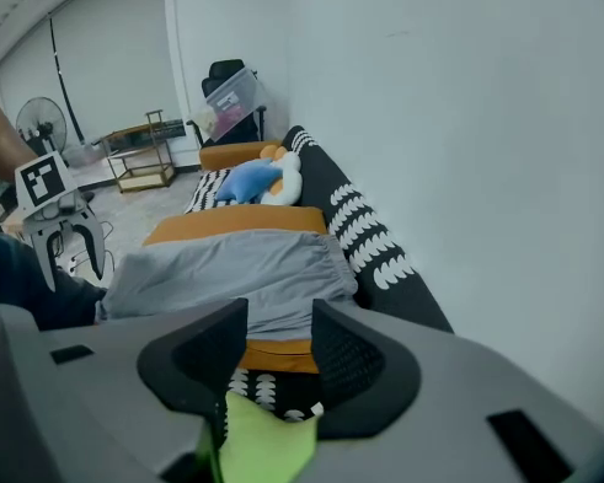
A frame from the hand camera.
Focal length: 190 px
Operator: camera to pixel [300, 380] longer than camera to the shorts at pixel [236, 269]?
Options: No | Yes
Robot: Yes
